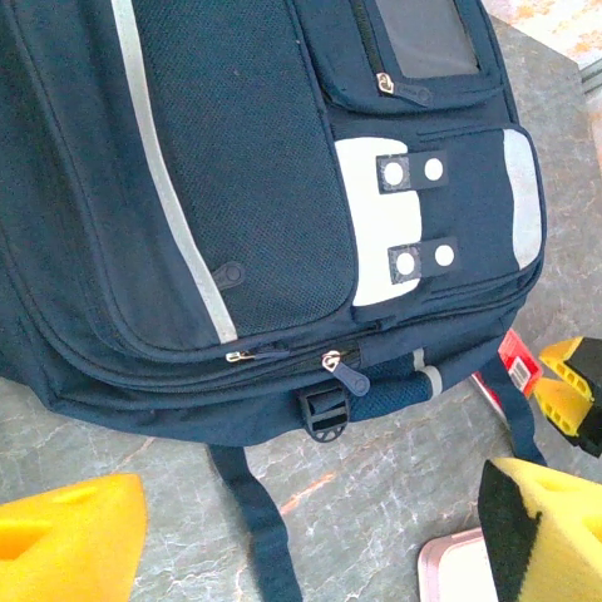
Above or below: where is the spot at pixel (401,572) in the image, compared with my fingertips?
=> In the image, the spot at pixel (401,572) is below the fingertips.
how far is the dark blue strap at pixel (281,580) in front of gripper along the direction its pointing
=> Something like 138 millimeters.
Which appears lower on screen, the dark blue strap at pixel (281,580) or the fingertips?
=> In the frame, the dark blue strap at pixel (281,580) appears lower than the fingertips.
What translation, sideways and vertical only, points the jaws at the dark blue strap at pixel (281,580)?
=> About 18 millimeters left and 229 millimeters down.
